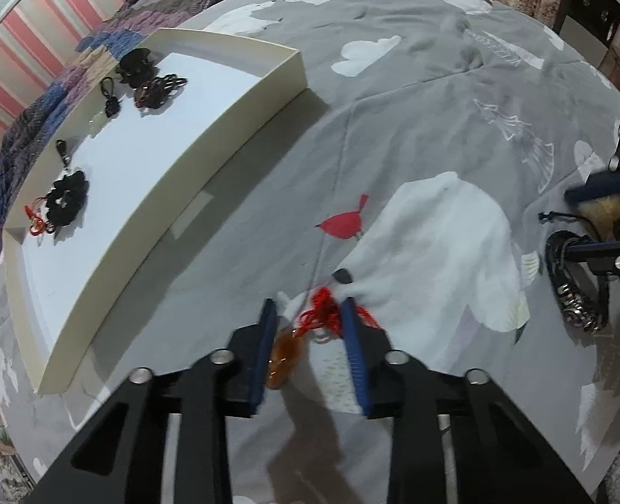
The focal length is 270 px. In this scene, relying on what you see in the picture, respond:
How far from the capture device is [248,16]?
0.22 metres

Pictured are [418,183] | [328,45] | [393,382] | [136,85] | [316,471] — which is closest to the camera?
[393,382]

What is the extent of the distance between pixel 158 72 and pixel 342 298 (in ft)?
0.98

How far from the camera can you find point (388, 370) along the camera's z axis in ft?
0.25

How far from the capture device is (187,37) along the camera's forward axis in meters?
0.20

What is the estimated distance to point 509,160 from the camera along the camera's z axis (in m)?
0.14

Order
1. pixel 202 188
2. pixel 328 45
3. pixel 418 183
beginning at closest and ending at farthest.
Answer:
pixel 418 183 < pixel 202 188 < pixel 328 45

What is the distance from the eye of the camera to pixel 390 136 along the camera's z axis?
0.15 metres

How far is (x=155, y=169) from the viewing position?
174 mm

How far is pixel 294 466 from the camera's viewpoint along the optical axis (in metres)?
0.11

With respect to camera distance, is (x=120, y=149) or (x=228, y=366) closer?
(x=228, y=366)

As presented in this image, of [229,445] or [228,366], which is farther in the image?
[229,445]

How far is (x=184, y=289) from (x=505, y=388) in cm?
19.0

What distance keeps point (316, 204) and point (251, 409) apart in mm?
109

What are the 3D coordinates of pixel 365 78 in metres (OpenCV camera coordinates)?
(0.041, -0.127, 0.168)

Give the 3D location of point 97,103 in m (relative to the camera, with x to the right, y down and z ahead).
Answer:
(-0.248, -0.169, 0.206)

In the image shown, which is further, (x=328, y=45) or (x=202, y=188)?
(x=328, y=45)

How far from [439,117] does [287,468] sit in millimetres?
231

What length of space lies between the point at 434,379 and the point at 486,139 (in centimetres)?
15.7

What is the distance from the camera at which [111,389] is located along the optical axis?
0.439 ft

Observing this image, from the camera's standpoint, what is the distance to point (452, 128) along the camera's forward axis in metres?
0.15

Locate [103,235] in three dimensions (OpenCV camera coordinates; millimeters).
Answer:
(-161, -11, 167)

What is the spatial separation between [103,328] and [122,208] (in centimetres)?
9.1
